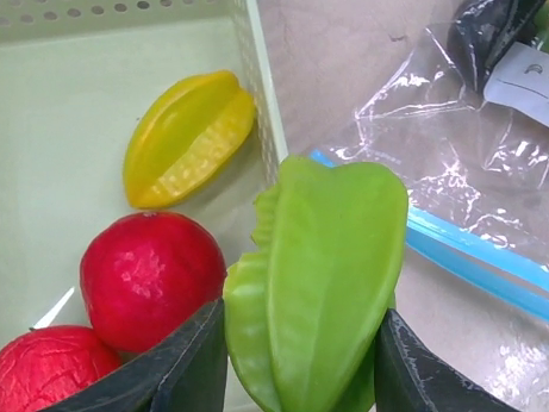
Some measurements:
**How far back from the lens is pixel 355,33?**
380 mm.

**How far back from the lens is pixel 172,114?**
294 mm.

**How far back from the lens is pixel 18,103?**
359 mm.

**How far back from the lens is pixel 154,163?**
296 mm.

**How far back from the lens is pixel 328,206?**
146 mm.

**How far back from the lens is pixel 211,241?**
283 mm.

